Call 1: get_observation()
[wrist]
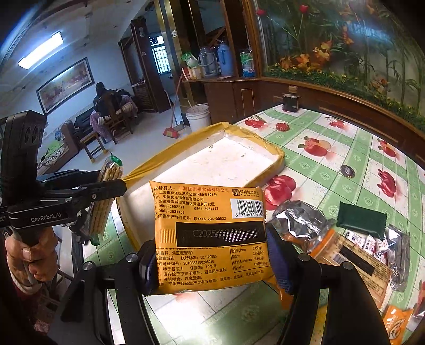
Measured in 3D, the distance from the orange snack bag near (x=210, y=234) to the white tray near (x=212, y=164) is 9.9 inches.
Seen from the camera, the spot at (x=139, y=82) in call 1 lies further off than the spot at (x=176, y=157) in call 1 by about 115.3 inches.
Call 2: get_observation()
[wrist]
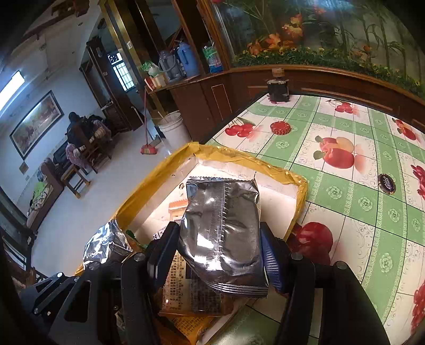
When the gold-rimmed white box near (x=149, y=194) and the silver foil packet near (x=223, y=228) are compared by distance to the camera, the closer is the silver foil packet.
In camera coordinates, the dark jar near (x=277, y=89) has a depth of 13.9 inches.
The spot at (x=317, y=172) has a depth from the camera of 7.7 inches.
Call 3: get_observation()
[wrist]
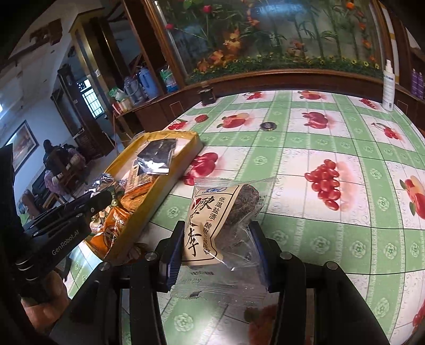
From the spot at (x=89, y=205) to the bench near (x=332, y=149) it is 13.8 inches.
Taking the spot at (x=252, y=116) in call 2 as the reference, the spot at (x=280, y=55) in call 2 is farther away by 16.7 inches.
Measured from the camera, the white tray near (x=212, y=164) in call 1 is 13.2 inches away.
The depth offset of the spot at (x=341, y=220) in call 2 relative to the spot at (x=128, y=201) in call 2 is -2.3 inches.
